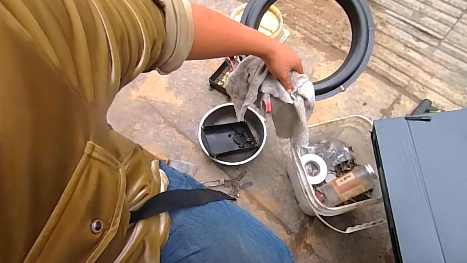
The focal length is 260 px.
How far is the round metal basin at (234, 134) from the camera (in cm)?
77.9
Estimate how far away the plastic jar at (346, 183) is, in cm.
61.8
